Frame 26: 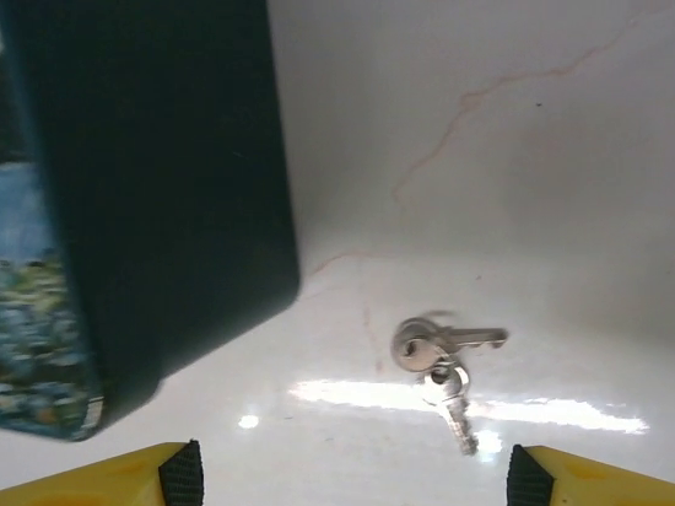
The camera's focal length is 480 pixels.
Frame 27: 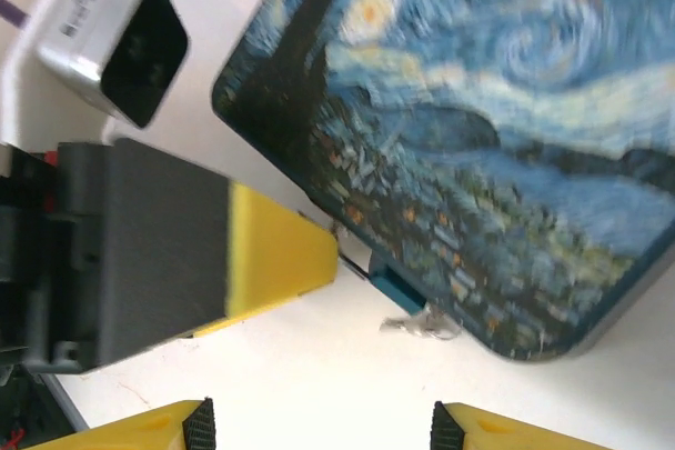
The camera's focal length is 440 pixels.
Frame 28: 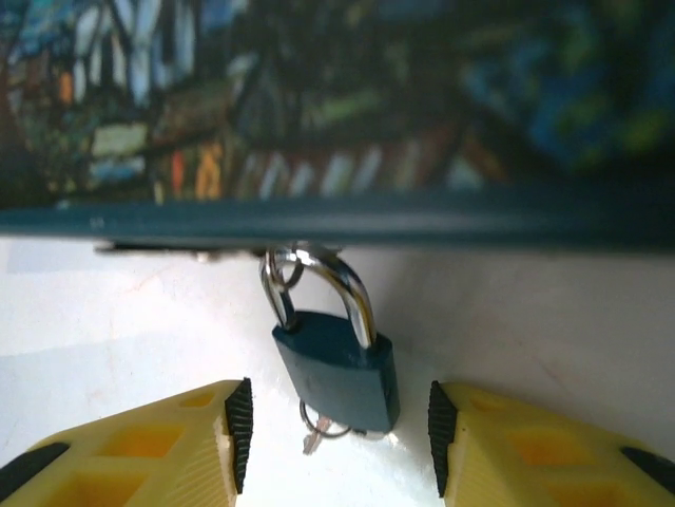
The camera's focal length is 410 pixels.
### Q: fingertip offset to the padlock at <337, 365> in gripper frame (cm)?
0.1 cm to the left, then 1.2 cm up, then 0.1 cm back

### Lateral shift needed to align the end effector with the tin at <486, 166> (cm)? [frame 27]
4.3 cm to the right

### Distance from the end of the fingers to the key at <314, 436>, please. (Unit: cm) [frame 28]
2.7 cm

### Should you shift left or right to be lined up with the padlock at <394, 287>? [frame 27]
right

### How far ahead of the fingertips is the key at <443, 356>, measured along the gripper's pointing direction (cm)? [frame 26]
4.4 cm

